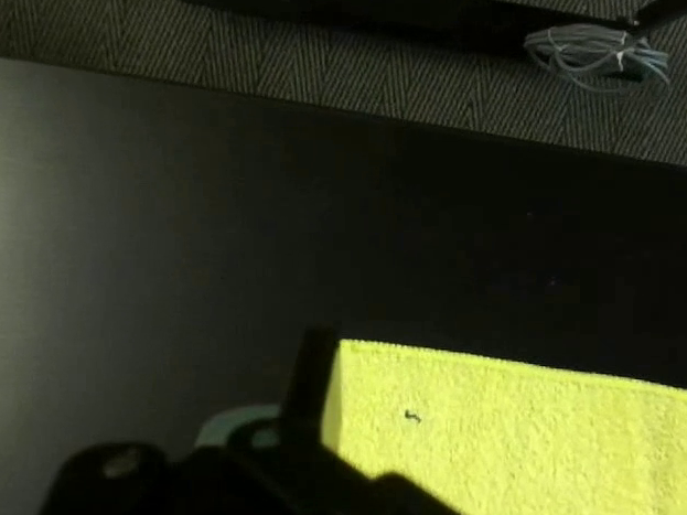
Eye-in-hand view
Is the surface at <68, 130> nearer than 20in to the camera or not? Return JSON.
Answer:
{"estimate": true}
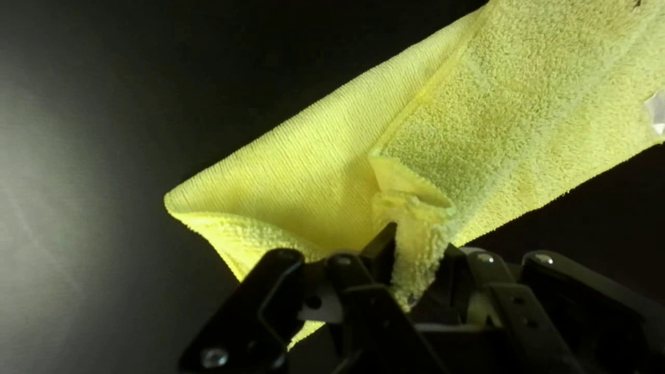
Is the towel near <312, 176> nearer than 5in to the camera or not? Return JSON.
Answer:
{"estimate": false}
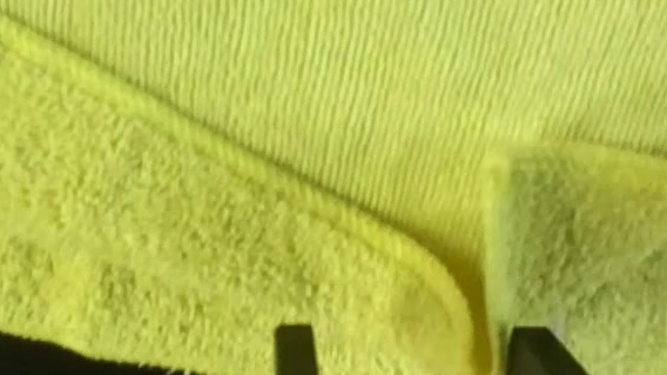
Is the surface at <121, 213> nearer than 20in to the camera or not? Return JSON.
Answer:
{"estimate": true}
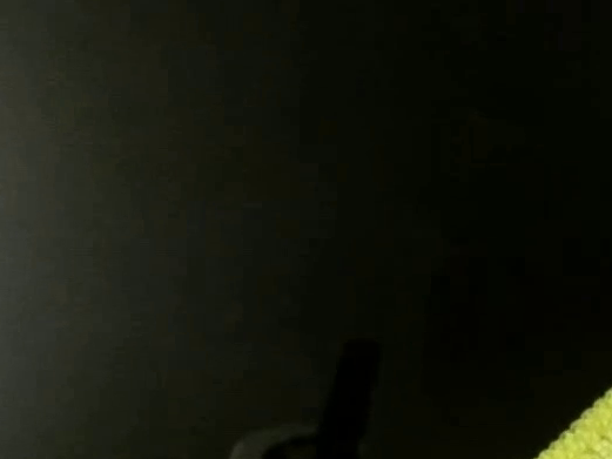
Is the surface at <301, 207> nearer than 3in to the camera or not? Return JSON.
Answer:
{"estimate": false}
